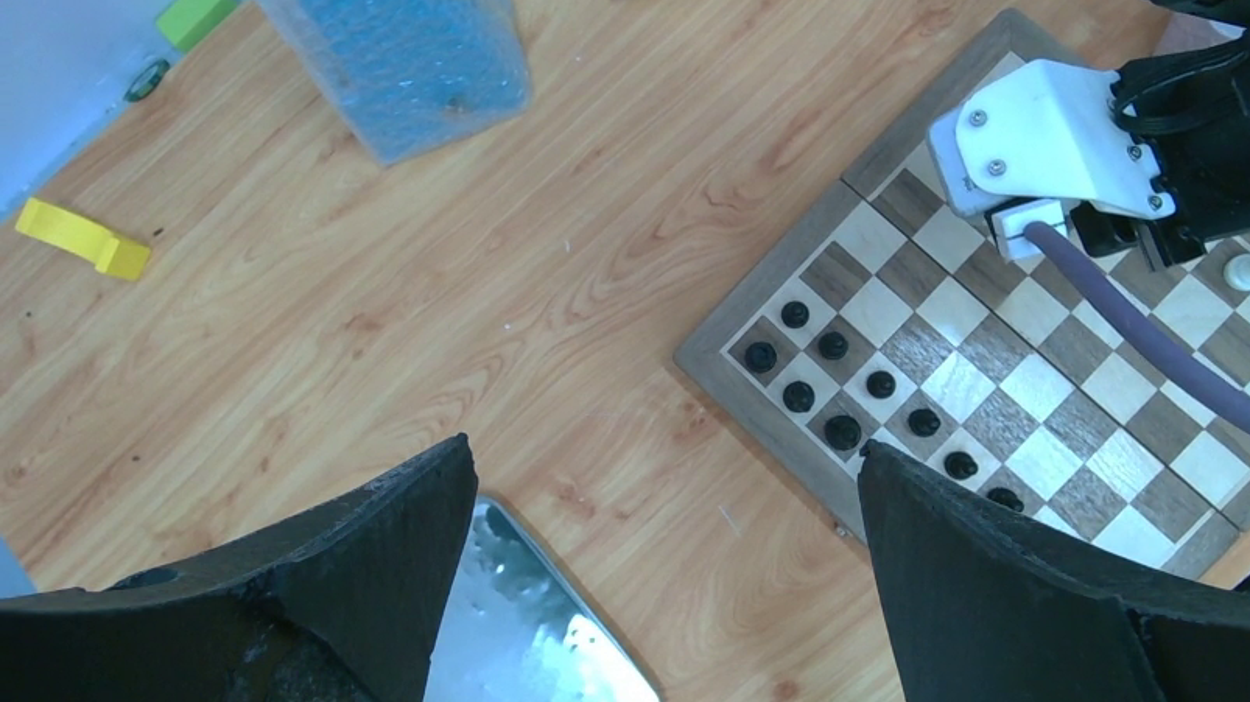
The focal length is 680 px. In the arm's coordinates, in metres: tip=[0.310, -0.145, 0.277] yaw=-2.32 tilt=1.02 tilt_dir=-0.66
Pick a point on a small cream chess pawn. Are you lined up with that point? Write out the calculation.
Small cream chess pawn: at (1249, 268)
Spot straight below the gripper: (727, 457)
Error right in the image: about 0.282 m
Error up in the image: about 0.102 m
Image right, in the arm's axes = (cos(yaw), sin(yaw)) = (cos(-2.32), sin(-2.32)) = (-0.681, -0.732)
Image up, in the arm's axes = (-sin(yaw), cos(yaw)) = (0.732, -0.681)
Move = error right * image right + error up * image up = 0.282 * (-0.681, -0.732) + 0.102 * (0.732, -0.681) = (-0.117, -0.276) m
New position = tip + move = (0.310, -0.145) + (-0.117, -0.276) = (0.193, -0.421) m
Distance to move = sqrt((-0.117)^2 + (-0.276)^2) = 0.300 m
Lined up (within 0.02 m)? 0.300 >= 0.02, so no
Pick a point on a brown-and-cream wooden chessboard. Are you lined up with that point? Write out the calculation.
Brown-and-cream wooden chessboard: at (1124, 469)
Spot straight below the gripper: (727, 457)
Error right in the image: about 0.217 m
Error up in the image: about -0.006 m
Image right, in the arm's axes = (cos(yaw), sin(yaw)) = (cos(-2.32), sin(-2.32)) = (-0.681, -0.732)
Image up, in the arm's axes = (-sin(yaw), cos(yaw)) = (0.732, -0.681)
Move = error right * image right + error up * image up = 0.217 * (-0.681, -0.732) + (-0.006) * (0.732, -0.681) = (-0.152, -0.155) m
New position = tip + move = (0.310, -0.145) + (-0.152, -0.155) = (0.158, -0.300) m
Distance to move = sqrt((-0.152)^2 + (-0.155)^2) = 0.217 m
Lined up (within 0.02 m)? 0.217 >= 0.02, so no
